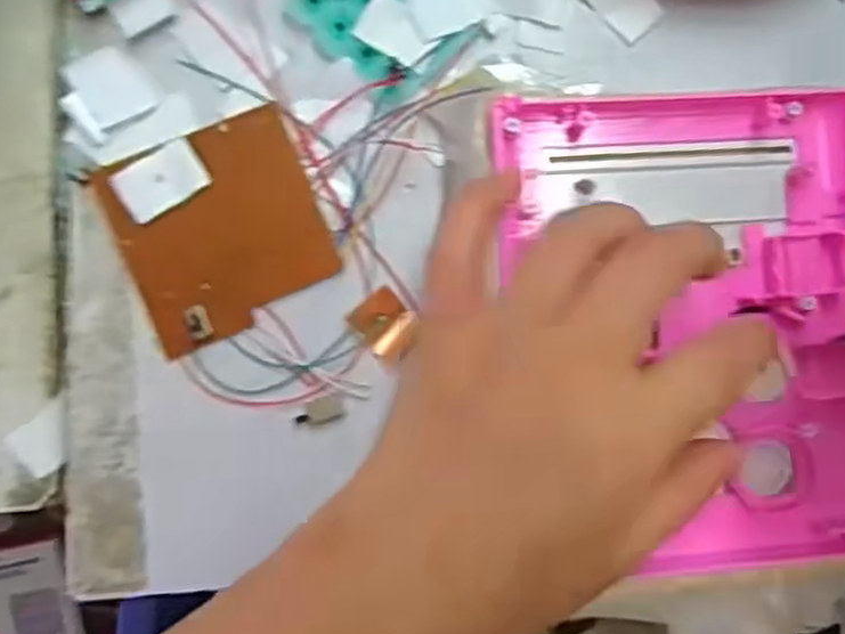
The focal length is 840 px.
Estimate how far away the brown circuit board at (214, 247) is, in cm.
30.8
